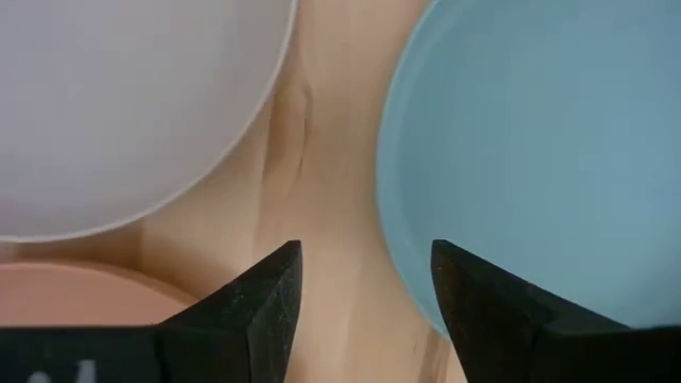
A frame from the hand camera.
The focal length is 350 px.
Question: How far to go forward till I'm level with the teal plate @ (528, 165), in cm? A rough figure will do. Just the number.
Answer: 4

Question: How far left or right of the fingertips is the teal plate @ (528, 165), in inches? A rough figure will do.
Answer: 3 to the right

